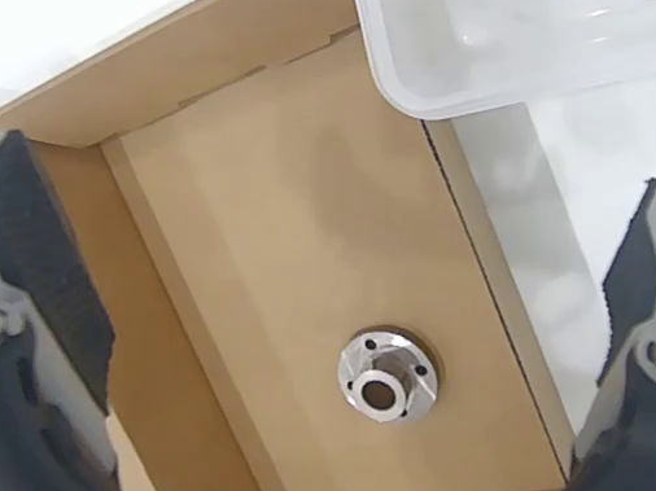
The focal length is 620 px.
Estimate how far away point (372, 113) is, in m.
0.305
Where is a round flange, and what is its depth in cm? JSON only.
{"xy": [384, 372], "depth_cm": 31.2}
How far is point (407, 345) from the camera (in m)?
0.320
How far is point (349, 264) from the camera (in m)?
0.330
